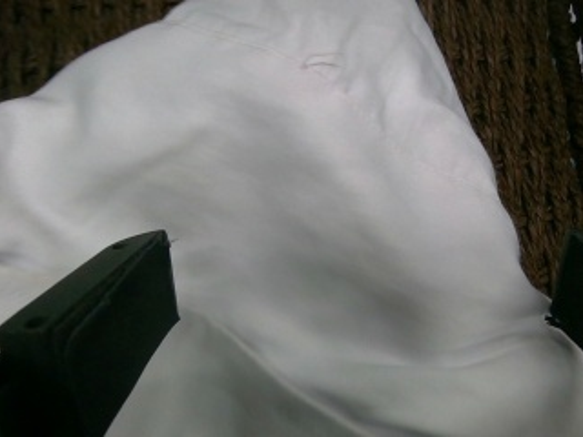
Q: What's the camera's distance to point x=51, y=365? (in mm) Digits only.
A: 59
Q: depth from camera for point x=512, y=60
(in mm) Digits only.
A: 169
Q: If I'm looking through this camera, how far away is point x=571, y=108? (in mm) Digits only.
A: 166
